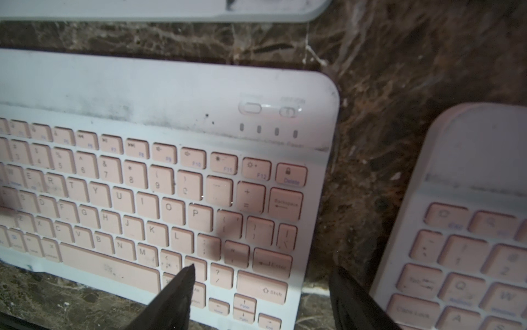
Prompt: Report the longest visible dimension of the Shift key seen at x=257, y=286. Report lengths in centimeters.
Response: 2.8

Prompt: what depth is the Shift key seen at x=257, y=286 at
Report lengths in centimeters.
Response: 10.6

